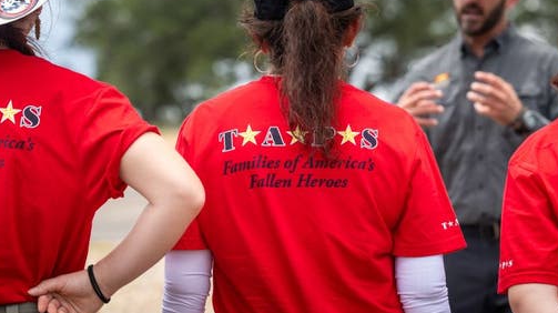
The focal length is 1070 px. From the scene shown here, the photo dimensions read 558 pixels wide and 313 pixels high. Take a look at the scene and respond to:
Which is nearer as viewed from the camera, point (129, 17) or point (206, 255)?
point (206, 255)

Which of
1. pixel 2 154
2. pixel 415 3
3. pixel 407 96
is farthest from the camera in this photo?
pixel 415 3

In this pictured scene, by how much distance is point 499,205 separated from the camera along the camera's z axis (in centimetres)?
416

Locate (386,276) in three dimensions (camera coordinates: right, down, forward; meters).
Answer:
(0.26, 0.29, 2.60)

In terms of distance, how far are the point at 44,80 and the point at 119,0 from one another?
112ft

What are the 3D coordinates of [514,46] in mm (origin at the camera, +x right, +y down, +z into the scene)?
(988, -463, 4462)

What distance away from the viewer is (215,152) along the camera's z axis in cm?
257

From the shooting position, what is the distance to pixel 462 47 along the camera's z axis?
454cm

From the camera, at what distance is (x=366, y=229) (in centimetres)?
255

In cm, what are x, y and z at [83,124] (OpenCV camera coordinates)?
(-44, -7, 244)

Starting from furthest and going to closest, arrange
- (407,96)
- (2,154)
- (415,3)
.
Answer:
(415,3) > (407,96) > (2,154)

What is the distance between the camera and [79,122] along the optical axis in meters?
2.44

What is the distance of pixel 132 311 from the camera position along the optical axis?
349 inches

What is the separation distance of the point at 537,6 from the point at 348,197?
27760 mm

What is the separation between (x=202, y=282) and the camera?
8.77 feet

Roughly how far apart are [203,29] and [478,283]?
30.5m

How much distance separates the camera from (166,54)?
117 feet

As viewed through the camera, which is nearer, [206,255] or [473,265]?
[206,255]

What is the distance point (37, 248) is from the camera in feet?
8.11

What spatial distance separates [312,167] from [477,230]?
1.86 meters

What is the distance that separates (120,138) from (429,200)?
2.48 ft

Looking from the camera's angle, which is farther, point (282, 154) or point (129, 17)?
point (129, 17)

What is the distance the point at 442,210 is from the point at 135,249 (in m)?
0.75
